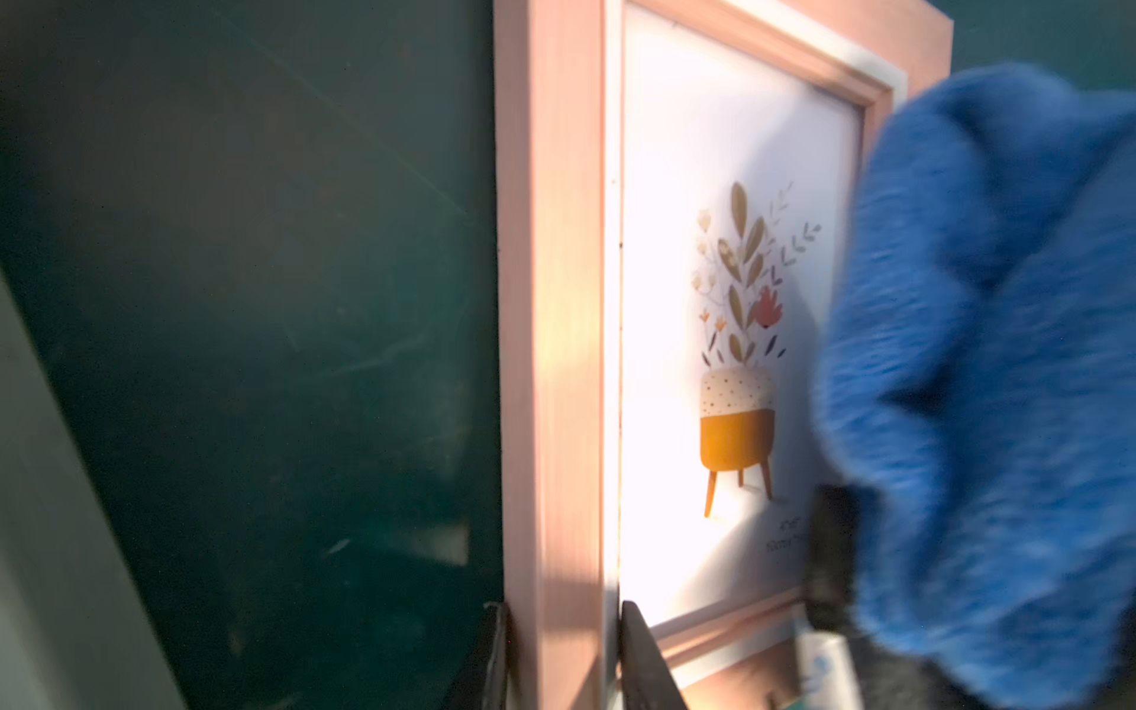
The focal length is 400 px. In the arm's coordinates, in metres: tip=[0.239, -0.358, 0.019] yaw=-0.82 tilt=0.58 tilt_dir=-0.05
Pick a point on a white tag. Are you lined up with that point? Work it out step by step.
White tag: at (830, 688)
Where the gripper would land: (563, 592)
Offset right in the picture: about 0.069 m
Offset up in the picture: about -0.032 m
Picture right, in the arm's axes = (cos(yaw), sin(yaw)) = (cos(-0.82), sin(-0.82)) = (0.682, -0.731)
Picture up, in the arm's axes = (-sin(yaw), cos(yaw)) = (0.731, 0.682)
Move = offset right * picture right + offset up * picture up = 0.069 * (0.682, -0.731) + (-0.032) * (0.731, 0.682) = (0.024, -0.072) m
New position = tip + move = (0.239, -0.358) + (0.024, -0.072) = (0.263, -0.430) m
Length of the move = sqrt(0.024^2 + (-0.072)^2) = 0.076 m
Lined up (within 0.02 m)? 0.076 >= 0.02, so no
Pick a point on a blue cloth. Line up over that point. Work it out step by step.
Blue cloth: at (976, 390)
Where the gripper would land: (563, 592)
Offset right in the picture: about 0.054 m
Offset up in the picture: about 0.049 m
Picture right, in the arm's axes = (cos(yaw), sin(yaw)) = (cos(-0.82), sin(-0.82)) = (0.682, -0.731)
Picture up, in the arm's axes = (-sin(yaw), cos(yaw)) = (0.731, 0.682)
Move = offset right * picture right + offset up * picture up = 0.054 * (0.682, -0.731) + 0.049 * (0.731, 0.682) = (0.073, -0.006) m
New position = tip + move = (0.239, -0.358) + (0.073, -0.006) = (0.312, -0.364) m
Length of the move = sqrt(0.073^2 + (-0.006)^2) = 0.073 m
Already lined up (within 0.02 m)? 0.073 >= 0.02, so no
